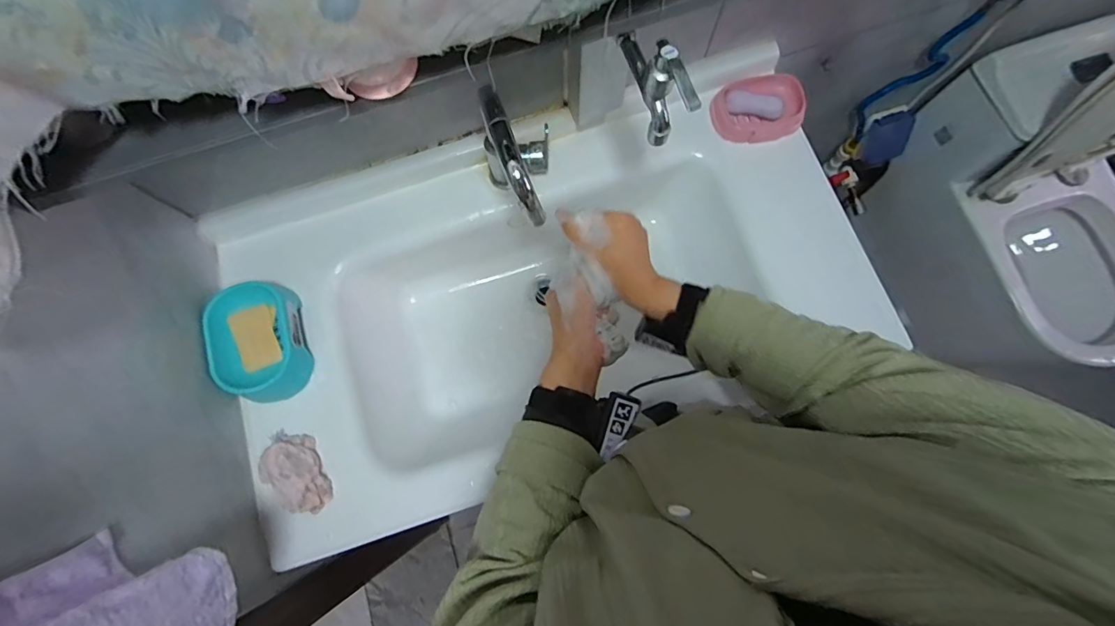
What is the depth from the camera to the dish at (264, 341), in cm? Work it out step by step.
Opposite edges: (257, 280), (257, 402)
Physical span parallel to the image plane: about 17.0 cm
Span in the image = 402 - 280 = 122 px
Focal length: about 480 px
Depth = focal length * physical span / span in the image = 480 * 17.0 / 122 = 66.9 cm
